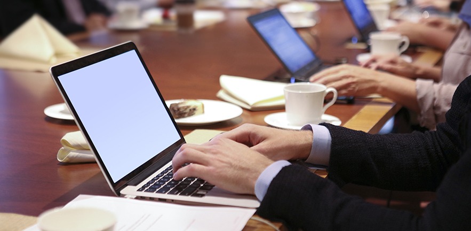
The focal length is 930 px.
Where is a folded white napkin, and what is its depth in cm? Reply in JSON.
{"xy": [86, 155], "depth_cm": 169.5}
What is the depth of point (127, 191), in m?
1.525
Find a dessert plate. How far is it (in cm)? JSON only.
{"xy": [209, 113], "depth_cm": 197.9}
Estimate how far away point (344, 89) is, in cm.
213.5
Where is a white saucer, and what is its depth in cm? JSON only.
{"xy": [284, 124], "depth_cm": 189.6}
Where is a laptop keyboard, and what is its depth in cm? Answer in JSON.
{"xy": [176, 185], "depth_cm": 154.5}
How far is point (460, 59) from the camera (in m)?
2.407
